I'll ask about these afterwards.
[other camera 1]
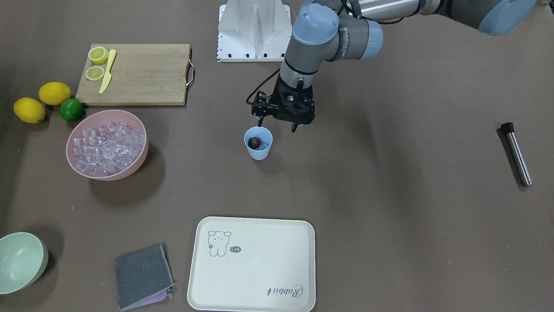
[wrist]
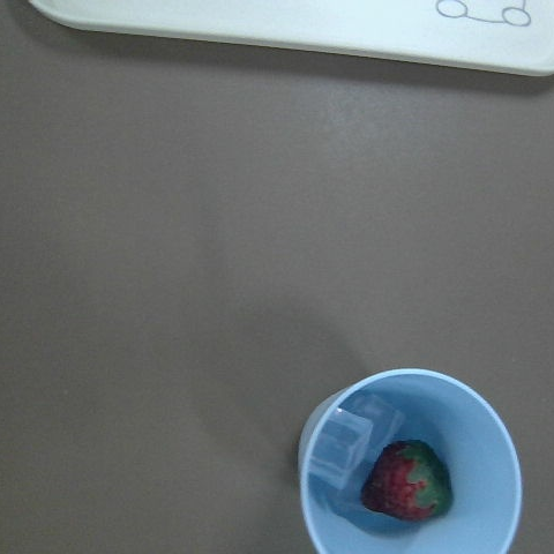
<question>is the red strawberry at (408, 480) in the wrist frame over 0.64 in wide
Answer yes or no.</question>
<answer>yes</answer>
